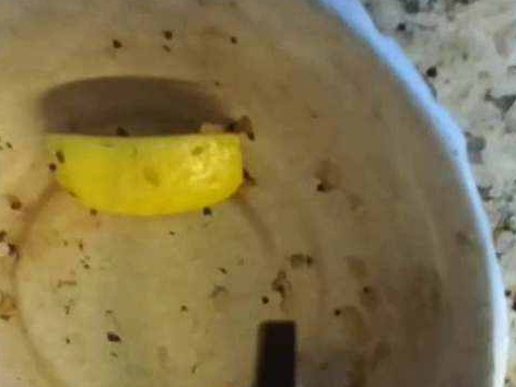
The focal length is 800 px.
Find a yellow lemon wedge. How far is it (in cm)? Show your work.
Pixel: (138, 176)
Edges: (56, 175), (242, 173)
Span in the image = √((242 - 56)² + (175 - 173)²) = 186 px
Real span ≈ 5.3 cm
Depth = focal length · real span / span in the image = 800 · 5.3 / 186 = 22.8 cm
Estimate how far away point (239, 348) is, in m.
0.250
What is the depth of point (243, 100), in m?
0.224
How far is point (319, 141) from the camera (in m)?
0.219
